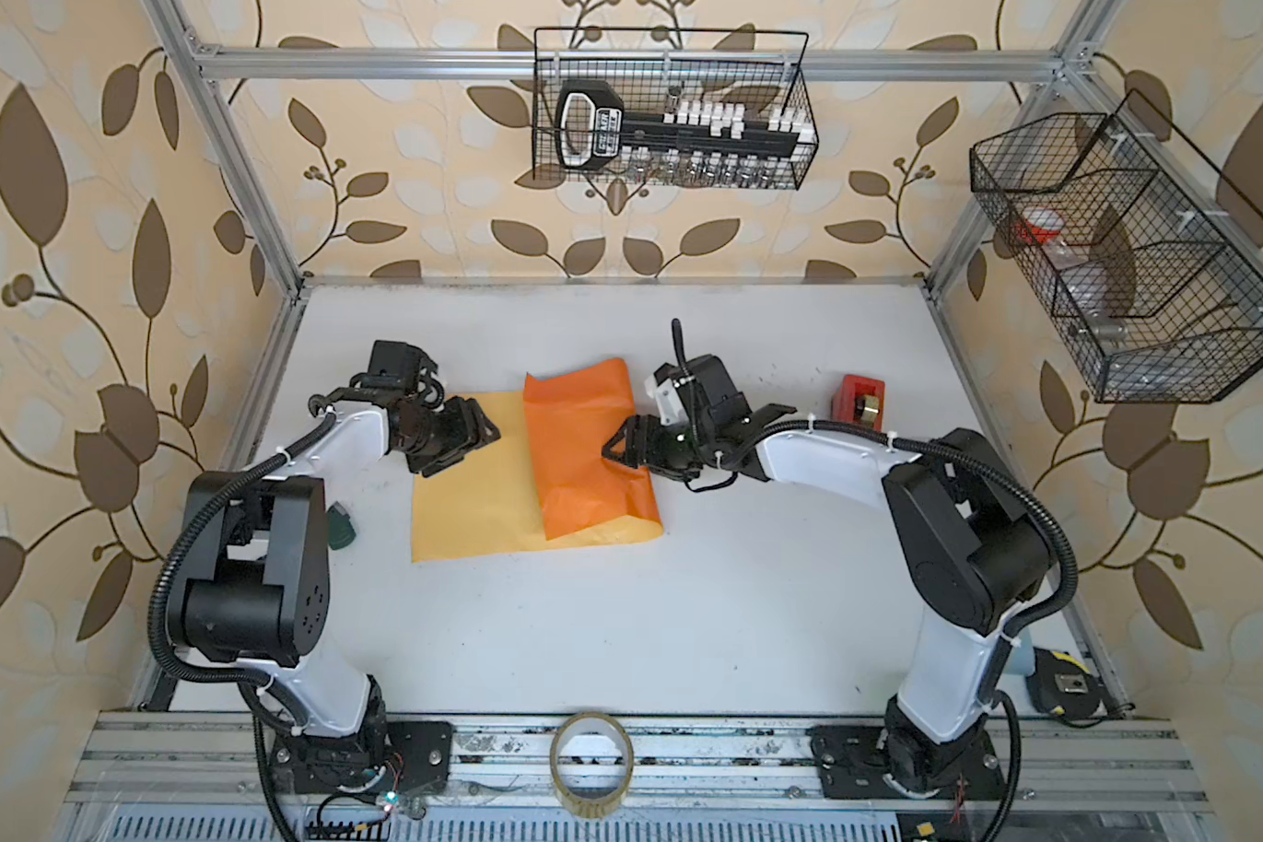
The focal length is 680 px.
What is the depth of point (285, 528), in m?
0.475
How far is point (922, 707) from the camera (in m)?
0.633
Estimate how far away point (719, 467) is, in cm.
72.7
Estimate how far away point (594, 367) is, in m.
1.043
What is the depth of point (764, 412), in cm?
75.1
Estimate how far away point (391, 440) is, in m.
0.683
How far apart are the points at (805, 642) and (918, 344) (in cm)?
56.1
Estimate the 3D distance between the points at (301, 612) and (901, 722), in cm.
57.4
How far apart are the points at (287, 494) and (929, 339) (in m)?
1.055
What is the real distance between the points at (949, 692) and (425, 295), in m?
0.952
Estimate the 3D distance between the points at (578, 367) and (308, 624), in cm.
61.4
